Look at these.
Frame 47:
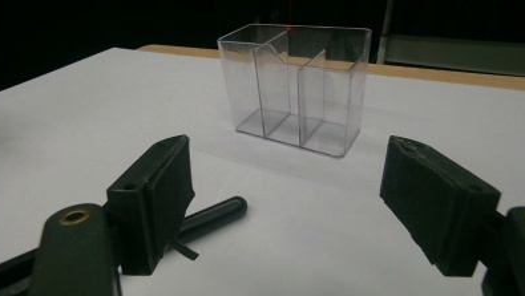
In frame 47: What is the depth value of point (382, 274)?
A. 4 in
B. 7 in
B
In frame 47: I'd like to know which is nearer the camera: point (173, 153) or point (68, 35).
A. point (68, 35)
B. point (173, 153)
B
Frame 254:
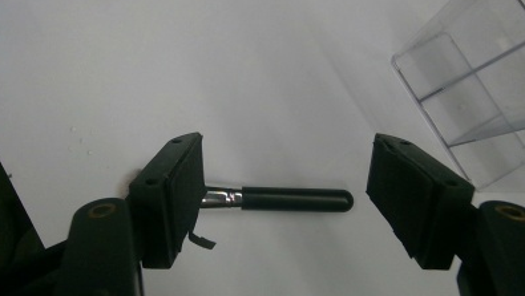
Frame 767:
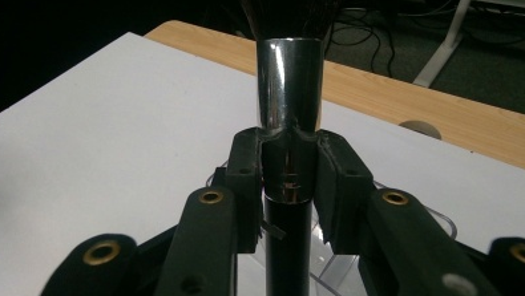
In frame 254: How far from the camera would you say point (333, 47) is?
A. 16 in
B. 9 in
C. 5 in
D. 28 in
B
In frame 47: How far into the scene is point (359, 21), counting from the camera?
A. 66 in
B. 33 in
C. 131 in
A
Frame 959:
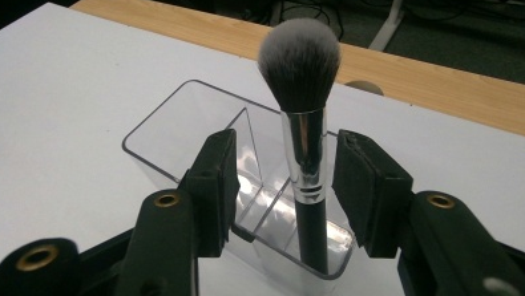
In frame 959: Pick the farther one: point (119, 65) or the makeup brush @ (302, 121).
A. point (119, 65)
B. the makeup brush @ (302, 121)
A
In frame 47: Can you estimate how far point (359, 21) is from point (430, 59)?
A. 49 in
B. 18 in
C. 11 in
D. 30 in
B
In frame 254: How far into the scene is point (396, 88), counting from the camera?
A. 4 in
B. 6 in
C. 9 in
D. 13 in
C
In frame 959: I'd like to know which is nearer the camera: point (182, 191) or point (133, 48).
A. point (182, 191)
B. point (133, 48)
A
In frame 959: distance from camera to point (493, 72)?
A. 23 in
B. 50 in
B
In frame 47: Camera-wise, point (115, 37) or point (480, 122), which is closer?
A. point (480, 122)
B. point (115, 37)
A
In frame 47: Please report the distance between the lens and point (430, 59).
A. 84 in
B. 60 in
B
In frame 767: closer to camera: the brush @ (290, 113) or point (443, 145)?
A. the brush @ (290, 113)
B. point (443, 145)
A
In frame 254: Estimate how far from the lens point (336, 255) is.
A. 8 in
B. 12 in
A
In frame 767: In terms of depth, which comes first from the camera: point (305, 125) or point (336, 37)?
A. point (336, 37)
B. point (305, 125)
B
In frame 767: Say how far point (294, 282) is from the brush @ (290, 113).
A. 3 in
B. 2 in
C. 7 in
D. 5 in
B
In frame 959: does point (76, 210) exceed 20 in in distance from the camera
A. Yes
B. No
B
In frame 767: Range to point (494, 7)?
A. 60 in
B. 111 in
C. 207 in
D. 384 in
A
